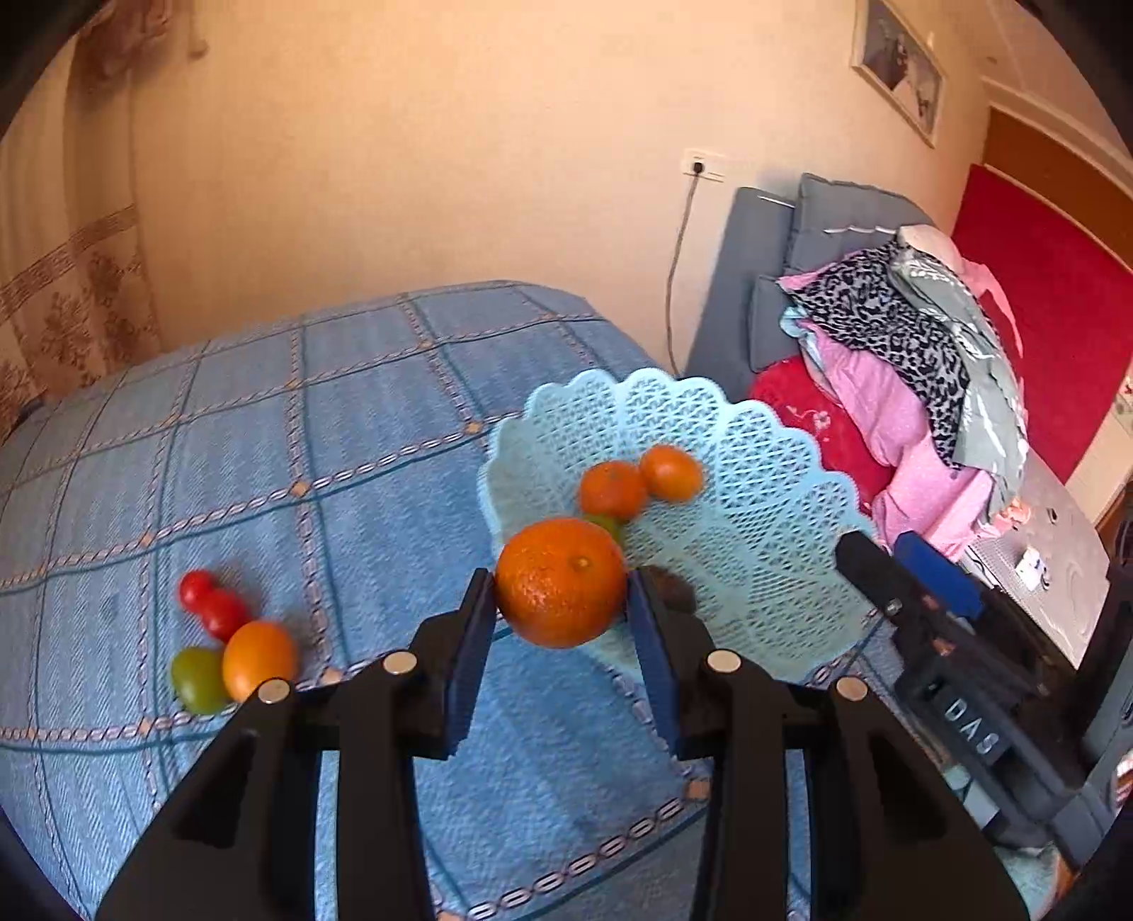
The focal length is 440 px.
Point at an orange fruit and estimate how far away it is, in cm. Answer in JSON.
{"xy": [560, 574], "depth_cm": 11.4}
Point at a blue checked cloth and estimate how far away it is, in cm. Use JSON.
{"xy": [304, 458], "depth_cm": 26.4}
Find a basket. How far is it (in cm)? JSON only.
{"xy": [753, 542], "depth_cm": 25.8}
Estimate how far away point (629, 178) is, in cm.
102.0
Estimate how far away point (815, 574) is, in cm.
21.5
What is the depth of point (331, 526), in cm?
23.2
